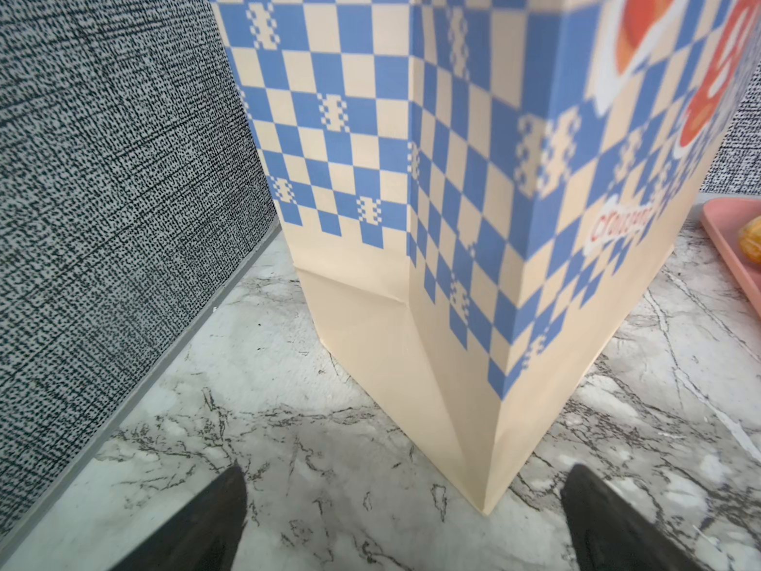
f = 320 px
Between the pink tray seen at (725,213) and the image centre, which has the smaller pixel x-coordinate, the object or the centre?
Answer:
the centre
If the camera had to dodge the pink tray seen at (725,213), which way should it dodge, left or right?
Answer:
left
